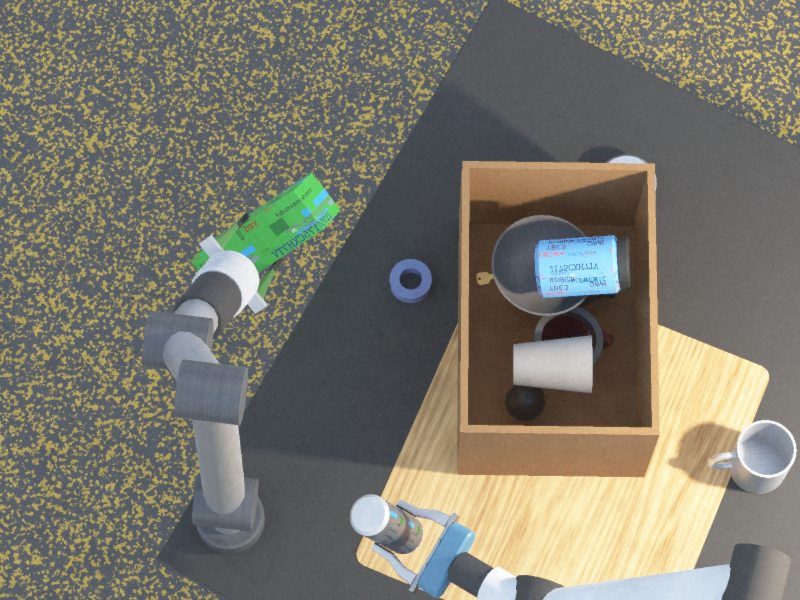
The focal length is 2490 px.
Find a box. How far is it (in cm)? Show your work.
Location: (280, 224)
Endpoints: (241, 252), (327, 193)
Size in pixels = sqrt((327 - 241)**2 + (252 - 193)**2) = 104 px
Physical size ~ 14.3 cm
Distance from the camera = focal length * physical size / size in pixels = 2490 * 14.3 / 104 = 342.4 cm
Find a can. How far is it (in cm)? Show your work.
Location: (386, 524)
Endpoints: (376, 542), (396, 507)
Size in pixels = sqrt((396 - 376)**2 + (542 - 507)**2) = 40 px
Physical size ~ 5.0 cm
Distance from the camera = focal length * physical size / size in pixels = 2490 * 5.0 / 40 = 311.2 cm
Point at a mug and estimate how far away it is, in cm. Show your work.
Location: (759, 457)
Endpoints: (734, 480), (790, 433)
Size in pixels = sqrt((790 - 734)**2 + (480 - 433)**2) = 73 px
Physical size ~ 10.1 cm
Distance from the camera = focal length * physical size / size in pixels = 2490 * 10.1 / 73 = 344.5 cm
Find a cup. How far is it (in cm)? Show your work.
Location: (554, 364)
Endpoints: (513, 364), (592, 364)
Size in pixels = 592 - 513 = 79 px
Physical size ~ 10.5 cm
Distance from the camera = focal length * physical size / size in pixels = 2490 * 10.5 / 79 = 330.9 cm
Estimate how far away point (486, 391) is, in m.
3.490
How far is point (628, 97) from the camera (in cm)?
363.6
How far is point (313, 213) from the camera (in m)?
3.337
